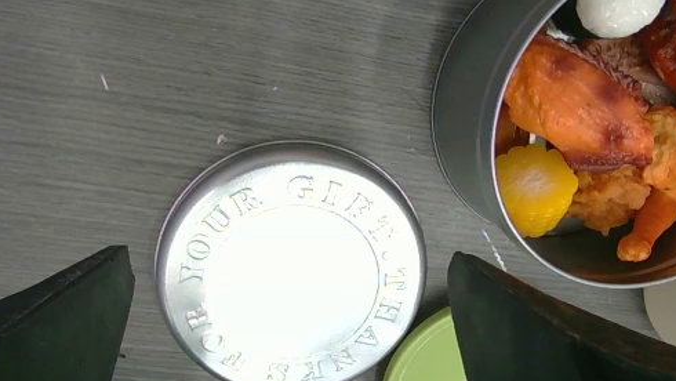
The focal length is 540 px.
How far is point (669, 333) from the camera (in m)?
0.28
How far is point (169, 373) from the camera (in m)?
0.29
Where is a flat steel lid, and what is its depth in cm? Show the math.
Pixel: (290, 265)
Endpoints: (158, 285), (426, 248)
Apparent size = √((426 - 158)² + (285 - 248)²) = 271 px
Physical size ≈ 13.1 cm
Depth = focal length × physical size / apparent size = 540 × 13.1 / 271 = 26.1 cm
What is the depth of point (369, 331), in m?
0.27
